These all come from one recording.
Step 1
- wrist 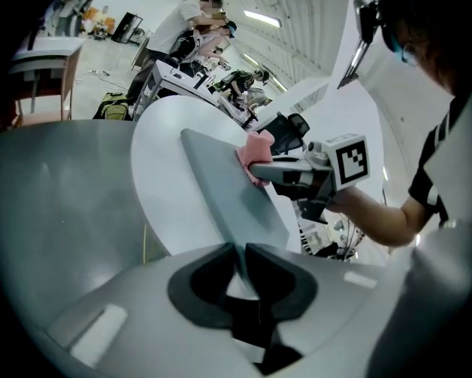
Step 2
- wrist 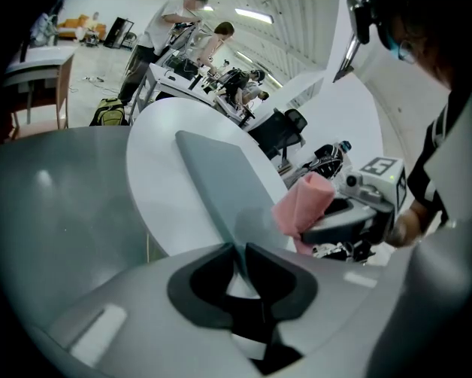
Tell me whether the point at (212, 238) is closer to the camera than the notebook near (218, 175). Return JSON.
{"estimate": true}
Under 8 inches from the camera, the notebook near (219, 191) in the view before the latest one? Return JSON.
{"estimate": true}
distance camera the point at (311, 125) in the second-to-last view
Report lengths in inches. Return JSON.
{"estimate_in": 88.5}
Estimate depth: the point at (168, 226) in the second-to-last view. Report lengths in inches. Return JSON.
{"estimate_in": 3.1}
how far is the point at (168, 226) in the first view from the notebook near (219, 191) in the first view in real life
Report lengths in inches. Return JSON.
{"estimate_in": 2.8}
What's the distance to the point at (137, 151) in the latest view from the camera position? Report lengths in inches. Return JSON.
{"estimate_in": 3.5}
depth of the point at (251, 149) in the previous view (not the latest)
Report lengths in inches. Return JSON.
{"estimate_in": 7.3}
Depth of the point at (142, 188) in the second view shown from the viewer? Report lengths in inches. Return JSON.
{"estimate_in": 3.1}
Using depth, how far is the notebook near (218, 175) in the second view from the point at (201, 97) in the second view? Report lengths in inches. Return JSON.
{"estimate_in": 49.6}
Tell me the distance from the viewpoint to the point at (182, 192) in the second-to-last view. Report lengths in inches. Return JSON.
{"estimate_in": 4.1}
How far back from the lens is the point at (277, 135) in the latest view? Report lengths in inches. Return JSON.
{"estimate_in": 54.9}
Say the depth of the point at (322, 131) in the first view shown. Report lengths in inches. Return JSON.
{"estimate_in": 84.8}
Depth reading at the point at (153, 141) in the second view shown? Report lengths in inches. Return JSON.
{"estimate_in": 4.2}
